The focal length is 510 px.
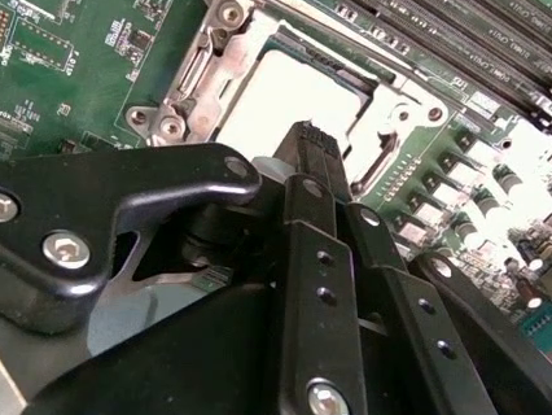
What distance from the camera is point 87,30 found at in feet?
0.56

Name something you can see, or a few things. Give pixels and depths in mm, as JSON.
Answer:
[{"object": "cpu", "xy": [290, 91], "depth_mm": 175}]

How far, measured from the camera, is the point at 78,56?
0.18 metres

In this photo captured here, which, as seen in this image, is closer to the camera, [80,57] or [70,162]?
[70,162]

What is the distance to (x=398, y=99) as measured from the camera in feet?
0.59

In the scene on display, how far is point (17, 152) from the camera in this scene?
196 millimetres

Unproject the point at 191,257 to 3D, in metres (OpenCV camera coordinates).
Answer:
(-0.018, 0.011, 0.111)

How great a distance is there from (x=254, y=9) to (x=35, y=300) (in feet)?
0.41

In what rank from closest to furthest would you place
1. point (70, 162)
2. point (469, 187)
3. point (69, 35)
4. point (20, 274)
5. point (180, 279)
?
point (20, 274), point (70, 162), point (180, 279), point (69, 35), point (469, 187)

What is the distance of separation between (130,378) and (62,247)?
22mm

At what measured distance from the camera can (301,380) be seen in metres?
0.07

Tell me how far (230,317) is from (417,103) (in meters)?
0.13

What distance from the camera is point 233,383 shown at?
0.07 meters

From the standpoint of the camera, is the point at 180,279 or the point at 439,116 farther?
the point at 439,116

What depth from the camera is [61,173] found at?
3.39 inches

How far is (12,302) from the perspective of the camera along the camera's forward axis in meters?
0.07

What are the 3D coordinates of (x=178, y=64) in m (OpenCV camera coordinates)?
(-0.034, -0.050, 0.178)

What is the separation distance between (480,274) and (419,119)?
0.273ft
